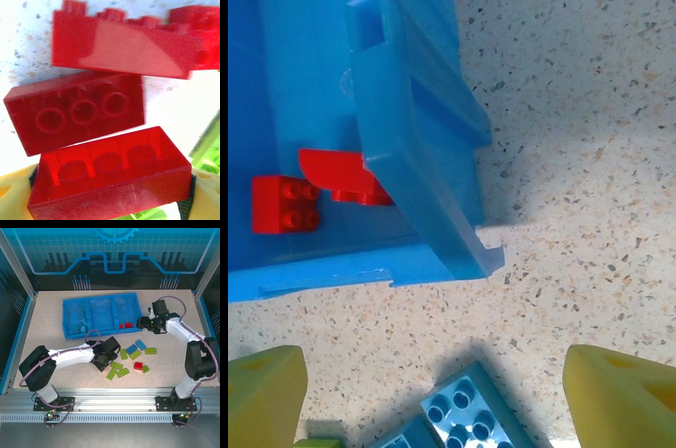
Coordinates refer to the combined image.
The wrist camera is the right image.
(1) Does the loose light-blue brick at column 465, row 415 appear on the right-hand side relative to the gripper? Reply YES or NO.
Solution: YES
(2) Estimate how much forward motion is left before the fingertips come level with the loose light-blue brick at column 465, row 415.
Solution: about 4.8 centimetres
